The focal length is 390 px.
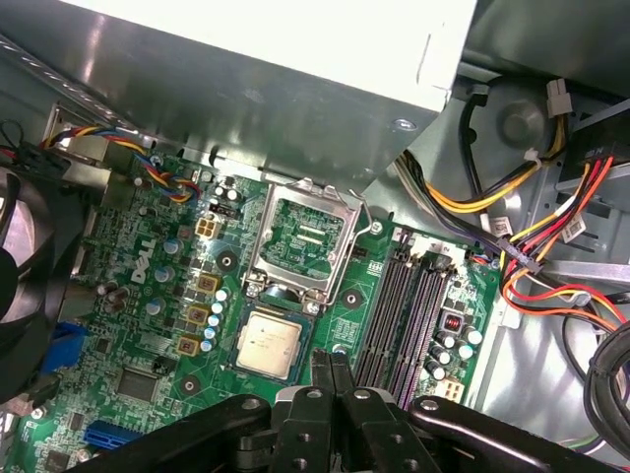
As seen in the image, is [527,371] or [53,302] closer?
[53,302]

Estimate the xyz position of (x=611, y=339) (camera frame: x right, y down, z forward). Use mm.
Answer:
(146, 47, 189)

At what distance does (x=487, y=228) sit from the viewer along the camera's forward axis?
0.228 metres

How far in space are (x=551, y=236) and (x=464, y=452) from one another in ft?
0.432

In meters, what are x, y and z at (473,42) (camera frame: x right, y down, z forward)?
(0.091, -0.114, 0.219)

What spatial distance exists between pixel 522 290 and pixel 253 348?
0.156m

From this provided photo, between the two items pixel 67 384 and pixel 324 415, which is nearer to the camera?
pixel 324 415

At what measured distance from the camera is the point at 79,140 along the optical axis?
0.198 metres

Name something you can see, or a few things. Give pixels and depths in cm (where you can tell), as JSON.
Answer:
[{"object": "cpu", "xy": [267, 341], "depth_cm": 22.0}, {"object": "black fan", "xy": [25, 286]}, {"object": "green board", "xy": [139, 325], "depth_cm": 22.6}]

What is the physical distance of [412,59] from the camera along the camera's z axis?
0.085 m

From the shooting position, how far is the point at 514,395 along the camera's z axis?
9.56 inches

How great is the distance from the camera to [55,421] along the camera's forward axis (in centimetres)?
22.5

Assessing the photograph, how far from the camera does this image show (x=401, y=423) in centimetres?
9.3

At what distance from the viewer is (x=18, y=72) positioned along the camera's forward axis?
0.513 ft

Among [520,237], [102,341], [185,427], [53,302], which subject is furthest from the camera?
[102,341]

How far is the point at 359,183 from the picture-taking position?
195 mm

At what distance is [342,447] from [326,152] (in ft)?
0.332

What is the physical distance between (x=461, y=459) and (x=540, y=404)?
0.189m
